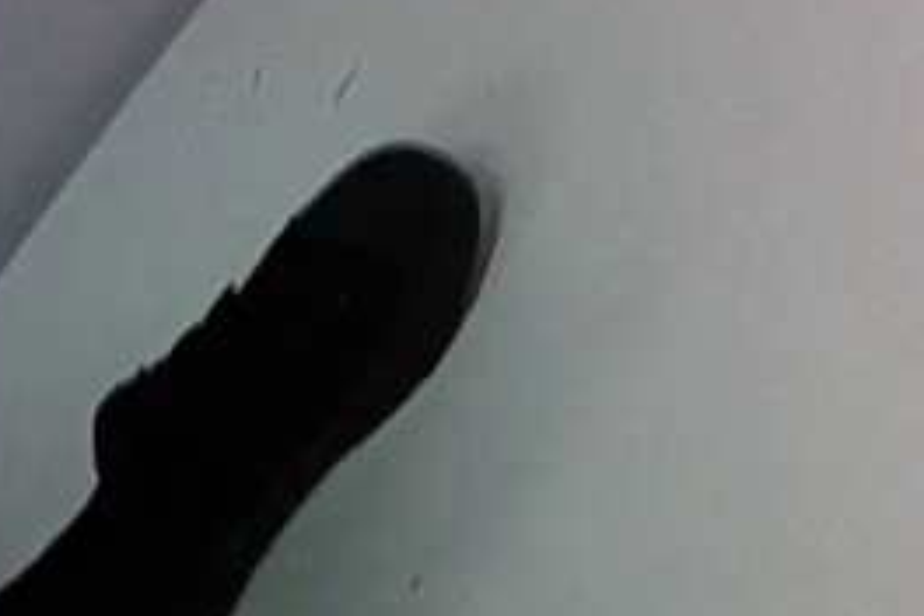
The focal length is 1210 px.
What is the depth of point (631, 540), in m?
0.37
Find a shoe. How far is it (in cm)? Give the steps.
Pixel: (218, 442)
Endpoints: (160, 364), (314, 485)
Size in pixels = √((314 - 160)² + (485 - 364)²) = 196 px
Real size ≈ 7.0 cm
Distance = focal length · real size / size in pixels = 1210 · 7.0 / 196 = 43.2 cm
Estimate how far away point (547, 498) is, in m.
0.40
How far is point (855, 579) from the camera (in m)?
0.32
